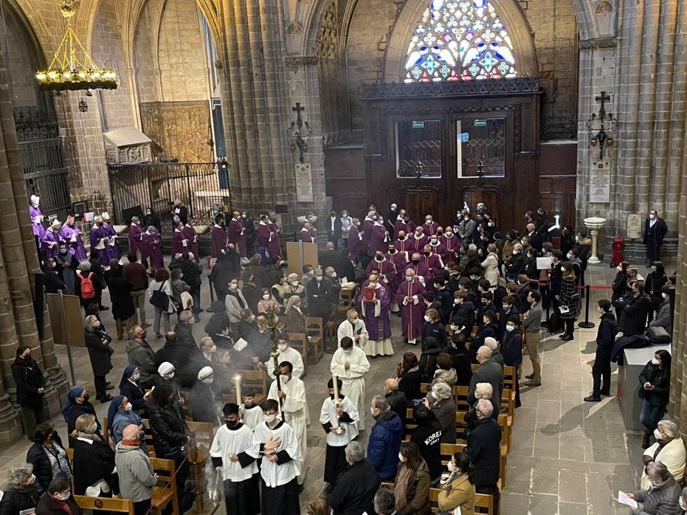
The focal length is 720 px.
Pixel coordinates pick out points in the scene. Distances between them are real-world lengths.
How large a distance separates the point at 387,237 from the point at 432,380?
861 cm

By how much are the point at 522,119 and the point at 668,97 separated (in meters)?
4.33

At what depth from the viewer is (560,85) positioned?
22.4 m

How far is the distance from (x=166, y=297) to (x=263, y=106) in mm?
8695

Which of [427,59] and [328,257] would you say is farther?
[427,59]

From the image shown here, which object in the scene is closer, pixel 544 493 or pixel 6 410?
pixel 544 493

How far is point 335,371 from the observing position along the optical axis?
32.9ft

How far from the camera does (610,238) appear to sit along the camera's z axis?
18.9 meters

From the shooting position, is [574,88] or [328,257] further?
[574,88]

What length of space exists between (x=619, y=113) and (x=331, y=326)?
970 centimetres

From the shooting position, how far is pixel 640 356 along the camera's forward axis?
9951mm

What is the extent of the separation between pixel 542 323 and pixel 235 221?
923 cm

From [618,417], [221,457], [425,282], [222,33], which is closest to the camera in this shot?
[221,457]

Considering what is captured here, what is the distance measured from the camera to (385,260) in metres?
15.0

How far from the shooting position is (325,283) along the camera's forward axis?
46.1 ft

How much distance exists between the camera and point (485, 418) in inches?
304

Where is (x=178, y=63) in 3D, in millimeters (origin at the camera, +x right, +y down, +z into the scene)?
(-6444, -7606, 28535)

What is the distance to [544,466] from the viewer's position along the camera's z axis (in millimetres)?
9333

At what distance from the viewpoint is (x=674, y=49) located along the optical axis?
16.8 meters

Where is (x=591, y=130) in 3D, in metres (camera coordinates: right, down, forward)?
(6.50, -3.34, 18.48)

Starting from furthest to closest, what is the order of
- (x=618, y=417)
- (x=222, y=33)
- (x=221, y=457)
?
(x=222, y=33), (x=618, y=417), (x=221, y=457)

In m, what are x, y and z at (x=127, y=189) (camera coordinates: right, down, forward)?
(-8.06, -2.53, 27.40)

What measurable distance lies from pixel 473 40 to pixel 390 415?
18588 millimetres
